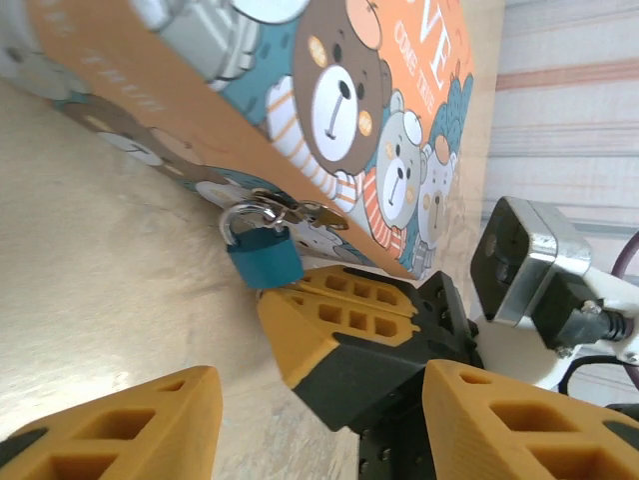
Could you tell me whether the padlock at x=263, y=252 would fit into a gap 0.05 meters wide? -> yes
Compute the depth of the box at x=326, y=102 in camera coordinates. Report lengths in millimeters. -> 103 millimeters
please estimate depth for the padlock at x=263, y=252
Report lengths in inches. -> 5.7 inches
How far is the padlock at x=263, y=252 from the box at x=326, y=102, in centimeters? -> 6.3 centimeters
